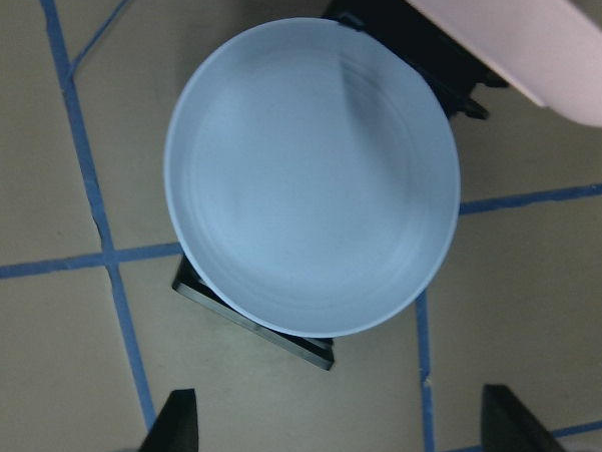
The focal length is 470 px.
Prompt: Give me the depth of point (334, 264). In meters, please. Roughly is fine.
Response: 0.36

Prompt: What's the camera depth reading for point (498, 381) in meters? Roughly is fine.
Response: 0.44

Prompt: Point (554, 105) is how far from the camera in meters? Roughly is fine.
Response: 0.19

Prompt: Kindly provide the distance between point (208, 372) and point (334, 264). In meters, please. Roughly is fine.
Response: 0.15

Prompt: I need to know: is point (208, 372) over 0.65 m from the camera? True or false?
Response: False.

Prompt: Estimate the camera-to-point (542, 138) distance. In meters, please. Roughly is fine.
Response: 0.38

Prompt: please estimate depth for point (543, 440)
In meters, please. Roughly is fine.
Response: 0.11

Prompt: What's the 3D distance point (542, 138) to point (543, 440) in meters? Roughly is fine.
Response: 0.33

